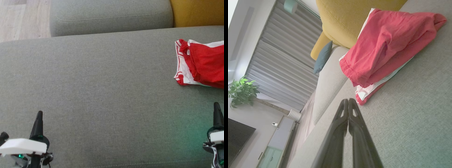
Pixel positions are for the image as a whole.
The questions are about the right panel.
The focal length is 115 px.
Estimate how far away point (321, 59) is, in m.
1.716
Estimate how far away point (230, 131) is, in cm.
224.5
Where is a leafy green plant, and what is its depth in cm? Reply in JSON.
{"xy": [242, 92], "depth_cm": 285.0}
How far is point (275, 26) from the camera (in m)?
3.177
